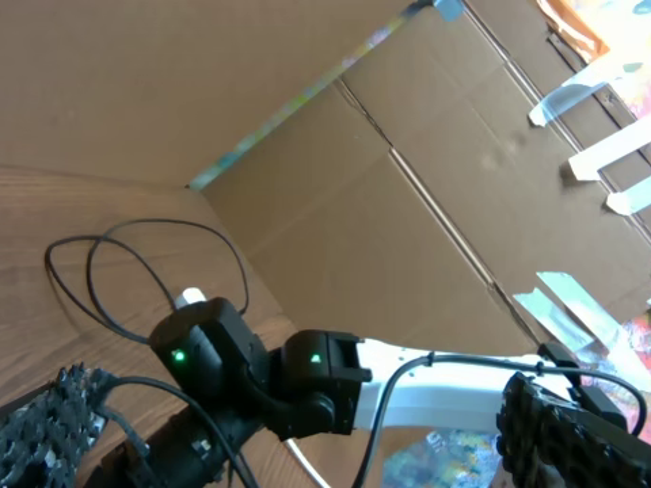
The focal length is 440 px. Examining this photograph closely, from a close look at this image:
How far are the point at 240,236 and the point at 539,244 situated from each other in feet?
2.256

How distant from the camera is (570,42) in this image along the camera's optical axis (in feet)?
3.081

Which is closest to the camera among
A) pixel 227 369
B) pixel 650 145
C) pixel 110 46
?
pixel 227 369

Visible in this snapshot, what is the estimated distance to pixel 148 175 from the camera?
0.865 meters

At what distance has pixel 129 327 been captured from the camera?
57.6cm

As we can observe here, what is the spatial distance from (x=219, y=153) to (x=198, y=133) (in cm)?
15.8

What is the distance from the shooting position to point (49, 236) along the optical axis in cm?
55.3

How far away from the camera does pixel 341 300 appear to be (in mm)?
1064

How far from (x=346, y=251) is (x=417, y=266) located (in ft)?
0.545

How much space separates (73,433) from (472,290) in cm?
100.7

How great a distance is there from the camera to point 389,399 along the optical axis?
35.3cm

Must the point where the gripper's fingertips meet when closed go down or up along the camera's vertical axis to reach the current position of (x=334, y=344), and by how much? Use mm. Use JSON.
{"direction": "down", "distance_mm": 52}

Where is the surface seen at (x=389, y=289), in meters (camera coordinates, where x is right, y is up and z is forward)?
(0.149, -0.106, 1.043)

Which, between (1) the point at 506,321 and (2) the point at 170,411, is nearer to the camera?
(2) the point at 170,411

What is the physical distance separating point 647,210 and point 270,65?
2.688 feet

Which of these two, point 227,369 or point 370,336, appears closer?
point 227,369

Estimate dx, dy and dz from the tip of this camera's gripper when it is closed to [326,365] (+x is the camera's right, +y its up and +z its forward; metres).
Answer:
(0.007, -0.062, 0.253)

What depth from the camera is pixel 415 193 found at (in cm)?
101.9

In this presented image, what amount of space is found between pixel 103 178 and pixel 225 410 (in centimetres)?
57.5

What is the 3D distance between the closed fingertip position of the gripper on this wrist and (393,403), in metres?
0.285

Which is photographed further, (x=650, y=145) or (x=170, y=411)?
(x=650, y=145)

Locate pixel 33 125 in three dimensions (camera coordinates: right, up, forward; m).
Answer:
(-0.373, 0.152, 0.538)

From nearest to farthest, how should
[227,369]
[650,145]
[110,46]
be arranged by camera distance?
[227,369] < [110,46] < [650,145]

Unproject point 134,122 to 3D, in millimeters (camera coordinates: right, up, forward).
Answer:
(-302, 192, 680)

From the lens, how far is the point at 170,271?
2.456ft

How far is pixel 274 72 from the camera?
2.777 ft

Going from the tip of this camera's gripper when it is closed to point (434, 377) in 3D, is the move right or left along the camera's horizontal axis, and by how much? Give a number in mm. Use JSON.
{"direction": "right", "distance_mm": 95}
